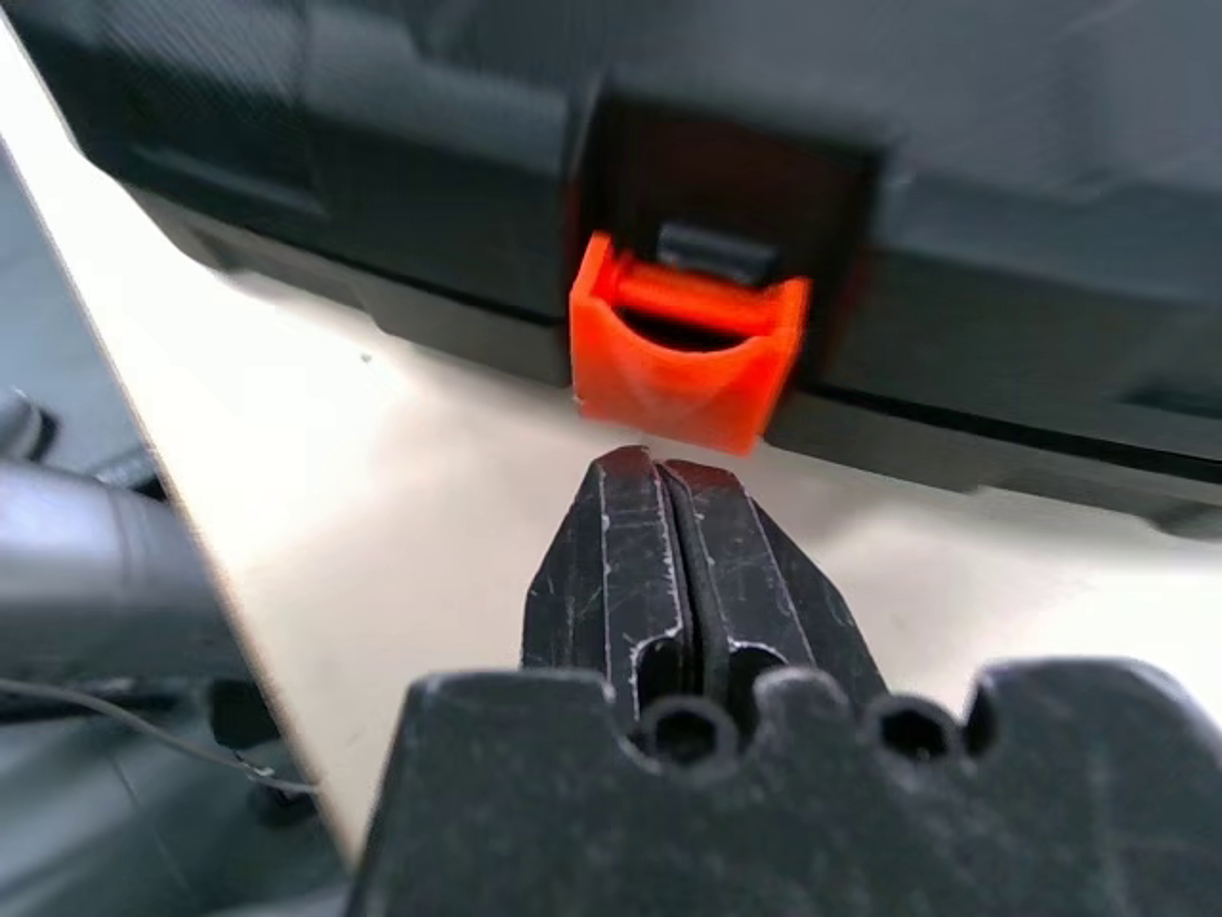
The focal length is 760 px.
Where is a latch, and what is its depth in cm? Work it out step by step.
Position in the image: (688, 354)
Edges: (569, 321), (791, 371)
Span in the image = √((791 − 569)² + (371 − 321)²) = 228 px
Actual span ≈ 2.5 cm
Distance from the camera = focal length × actual span ÷ span in the image = 760 × 2.5 ÷ 228 = 8.3 cm
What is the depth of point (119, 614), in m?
0.334
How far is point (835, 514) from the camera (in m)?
0.128
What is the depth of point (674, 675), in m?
0.065
